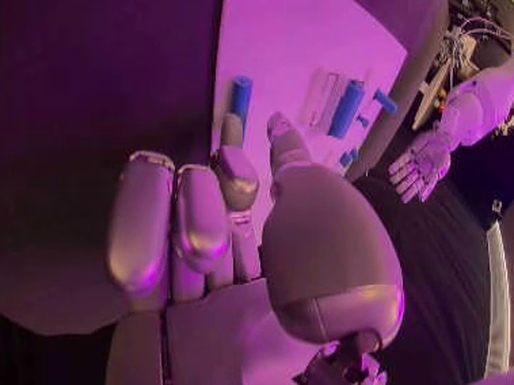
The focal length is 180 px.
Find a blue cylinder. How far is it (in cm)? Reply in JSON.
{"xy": [353, 95], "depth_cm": 19.4}
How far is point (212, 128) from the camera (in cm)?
14.8
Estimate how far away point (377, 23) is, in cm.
18.6
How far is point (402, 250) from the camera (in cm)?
94.6
